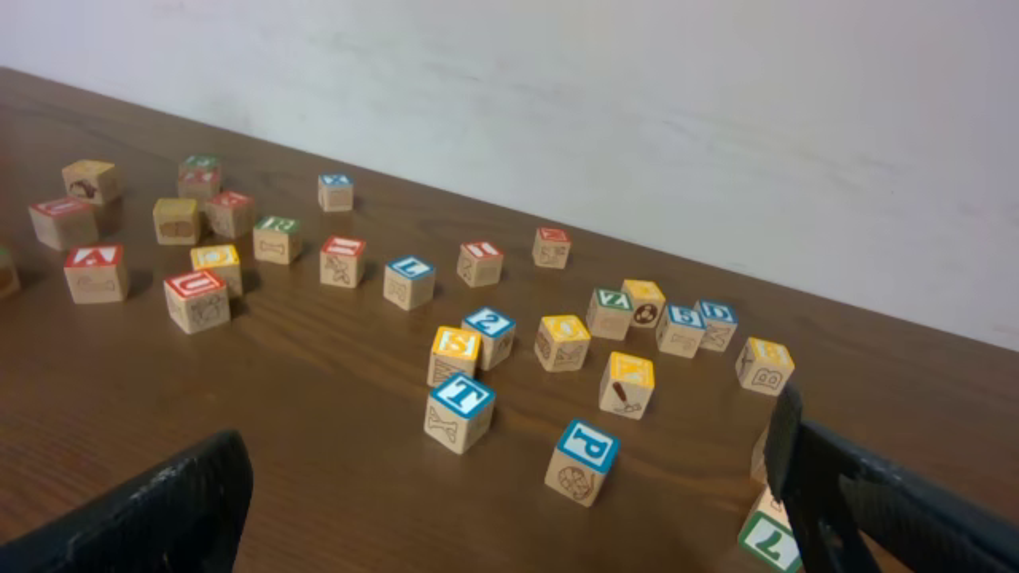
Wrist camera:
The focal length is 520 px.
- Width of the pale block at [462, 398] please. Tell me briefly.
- About 40 millimeters, judging by the image.
